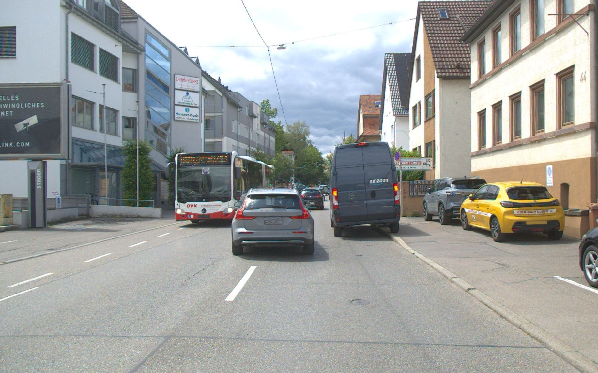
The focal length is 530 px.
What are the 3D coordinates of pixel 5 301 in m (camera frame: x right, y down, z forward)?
(-4.08, 1.52, 7.38)

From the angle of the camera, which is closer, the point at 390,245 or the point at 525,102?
the point at 390,245

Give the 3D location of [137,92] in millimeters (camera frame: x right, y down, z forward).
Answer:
(-11260, -6277, 36910)

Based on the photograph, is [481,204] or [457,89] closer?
[481,204]

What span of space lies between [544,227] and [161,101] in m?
34.7

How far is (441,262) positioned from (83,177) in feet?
80.4

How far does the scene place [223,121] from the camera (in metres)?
61.5

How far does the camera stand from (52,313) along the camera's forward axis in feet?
21.1

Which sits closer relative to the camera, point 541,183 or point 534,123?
point 541,183

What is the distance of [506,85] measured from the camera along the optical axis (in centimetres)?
1930

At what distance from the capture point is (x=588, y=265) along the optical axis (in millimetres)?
8084

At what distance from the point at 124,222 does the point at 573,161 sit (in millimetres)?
18259

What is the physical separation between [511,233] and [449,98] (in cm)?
1693

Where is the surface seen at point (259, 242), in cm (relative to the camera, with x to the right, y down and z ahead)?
(-81, 111, 1085)

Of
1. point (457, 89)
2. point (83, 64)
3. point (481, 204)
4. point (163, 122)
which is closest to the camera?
point (481, 204)

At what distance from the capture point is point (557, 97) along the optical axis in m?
15.3

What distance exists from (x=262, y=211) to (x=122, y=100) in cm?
2618

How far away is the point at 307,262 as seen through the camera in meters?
11.0

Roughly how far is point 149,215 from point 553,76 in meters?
19.1

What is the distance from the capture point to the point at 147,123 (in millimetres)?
36969

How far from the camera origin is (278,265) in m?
10.4

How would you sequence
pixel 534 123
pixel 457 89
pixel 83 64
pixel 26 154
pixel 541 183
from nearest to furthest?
1. pixel 541 183
2. pixel 534 123
3. pixel 26 154
4. pixel 457 89
5. pixel 83 64

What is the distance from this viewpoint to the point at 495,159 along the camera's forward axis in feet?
67.1
